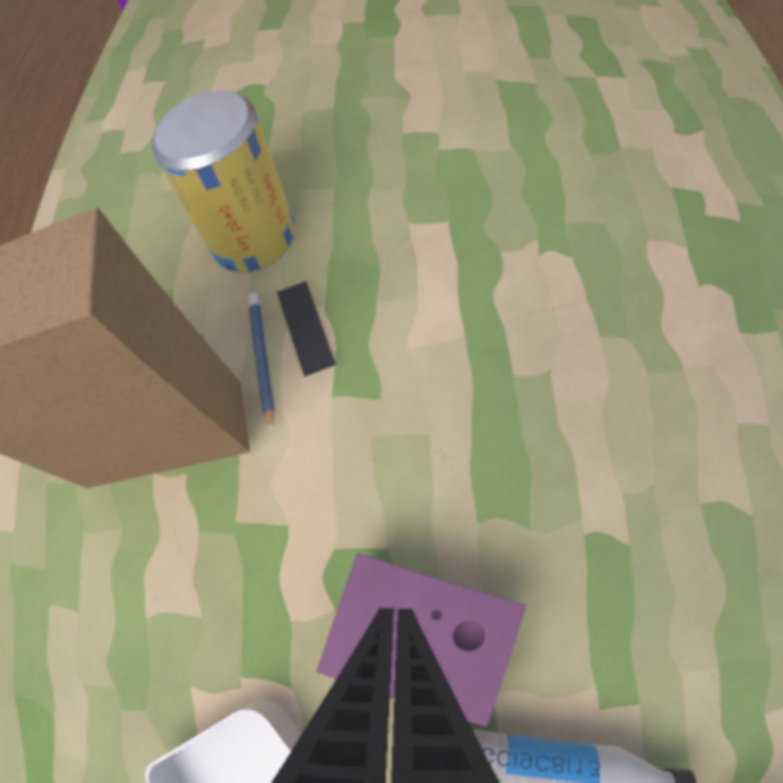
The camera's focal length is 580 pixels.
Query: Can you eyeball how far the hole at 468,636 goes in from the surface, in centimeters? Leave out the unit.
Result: 1.2
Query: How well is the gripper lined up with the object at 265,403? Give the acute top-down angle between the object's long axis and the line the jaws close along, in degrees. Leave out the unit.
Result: 74
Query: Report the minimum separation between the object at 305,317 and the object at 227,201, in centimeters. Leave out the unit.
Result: 2.4
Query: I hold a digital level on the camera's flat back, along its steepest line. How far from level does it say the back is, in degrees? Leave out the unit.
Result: 20
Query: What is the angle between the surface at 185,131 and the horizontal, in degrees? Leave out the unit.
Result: 0
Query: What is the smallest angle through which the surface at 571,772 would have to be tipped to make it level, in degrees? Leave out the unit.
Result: 36
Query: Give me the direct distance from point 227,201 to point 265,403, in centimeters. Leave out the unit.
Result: 12.8
